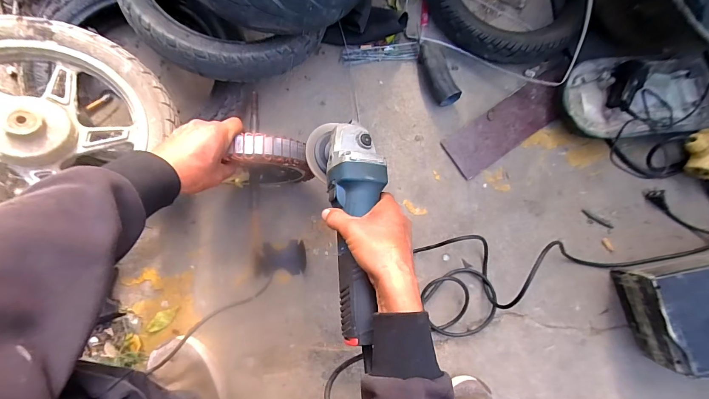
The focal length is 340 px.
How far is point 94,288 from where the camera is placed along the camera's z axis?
25.0 cm

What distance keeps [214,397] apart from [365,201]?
40.2cm

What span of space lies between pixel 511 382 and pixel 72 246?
0.664 metres

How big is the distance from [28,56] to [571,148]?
916 millimetres

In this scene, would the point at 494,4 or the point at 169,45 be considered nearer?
the point at 169,45

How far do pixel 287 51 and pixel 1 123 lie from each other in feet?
1.257

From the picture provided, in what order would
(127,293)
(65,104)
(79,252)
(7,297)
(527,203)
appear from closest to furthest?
(7,297) → (79,252) → (65,104) → (127,293) → (527,203)

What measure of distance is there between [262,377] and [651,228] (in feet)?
2.485

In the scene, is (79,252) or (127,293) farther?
(127,293)

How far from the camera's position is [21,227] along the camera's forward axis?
0.231 metres

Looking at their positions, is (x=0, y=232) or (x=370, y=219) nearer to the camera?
(x=0, y=232)

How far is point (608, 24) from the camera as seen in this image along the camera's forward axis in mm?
645

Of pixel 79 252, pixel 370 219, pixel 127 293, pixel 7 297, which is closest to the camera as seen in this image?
pixel 7 297

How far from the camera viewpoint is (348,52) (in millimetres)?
653

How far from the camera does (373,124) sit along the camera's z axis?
0.653m

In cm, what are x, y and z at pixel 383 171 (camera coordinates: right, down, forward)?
(3.6, -3.4, 42.2)

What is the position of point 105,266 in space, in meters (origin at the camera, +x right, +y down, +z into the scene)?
(-0.189, 0.051, 0.258)

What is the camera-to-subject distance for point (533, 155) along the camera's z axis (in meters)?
0.663

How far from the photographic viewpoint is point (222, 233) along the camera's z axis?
596 mm

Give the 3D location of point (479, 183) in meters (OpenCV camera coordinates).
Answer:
(0.237, -0.030, 0.644)

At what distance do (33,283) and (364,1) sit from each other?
0.624 m

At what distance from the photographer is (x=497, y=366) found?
0.602m

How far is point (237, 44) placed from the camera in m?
0.537
